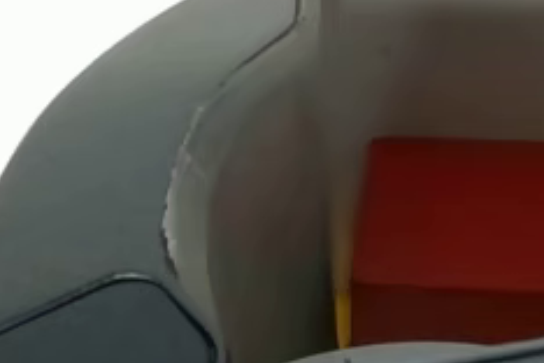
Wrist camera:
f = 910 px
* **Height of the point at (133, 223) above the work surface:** 0.076 m
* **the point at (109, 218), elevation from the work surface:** 0.075 m
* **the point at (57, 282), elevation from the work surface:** 0.083 m
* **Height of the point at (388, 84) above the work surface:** 0.000 m
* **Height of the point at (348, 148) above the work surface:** 0.000 m
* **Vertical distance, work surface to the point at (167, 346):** 0.088 m
